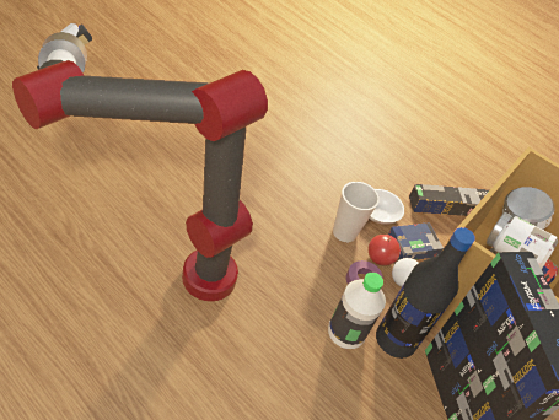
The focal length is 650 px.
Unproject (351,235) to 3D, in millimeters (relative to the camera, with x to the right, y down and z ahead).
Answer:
(141, 49, 1265)

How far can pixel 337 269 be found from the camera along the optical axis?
1.237 meters

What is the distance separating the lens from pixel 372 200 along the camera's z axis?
124.0 centimetres

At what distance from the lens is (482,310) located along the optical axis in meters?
0.978

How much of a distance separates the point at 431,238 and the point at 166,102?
0.661m

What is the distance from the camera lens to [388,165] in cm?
145.4

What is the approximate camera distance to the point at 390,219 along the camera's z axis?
134.1 cm

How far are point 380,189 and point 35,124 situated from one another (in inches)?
28.78

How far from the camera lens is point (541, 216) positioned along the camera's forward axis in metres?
1.167

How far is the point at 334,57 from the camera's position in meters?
1.685

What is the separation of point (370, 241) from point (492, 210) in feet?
0.936

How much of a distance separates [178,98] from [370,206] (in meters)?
0.519

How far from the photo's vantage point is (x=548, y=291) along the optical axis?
90.6 centimetres

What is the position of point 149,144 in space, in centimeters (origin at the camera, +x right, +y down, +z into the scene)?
(-27.6, -13.9, 135.6)

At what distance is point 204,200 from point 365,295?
0.297 meters

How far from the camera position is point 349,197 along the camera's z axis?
126.2cm

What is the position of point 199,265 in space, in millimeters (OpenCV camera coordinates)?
(-137, 96, 1103)
